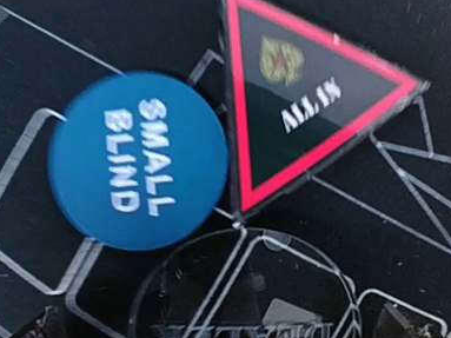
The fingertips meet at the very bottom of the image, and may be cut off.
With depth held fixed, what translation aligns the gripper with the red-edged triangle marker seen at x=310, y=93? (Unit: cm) right 2.2 and up 5.3
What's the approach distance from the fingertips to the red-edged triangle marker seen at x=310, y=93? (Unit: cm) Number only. 3.5
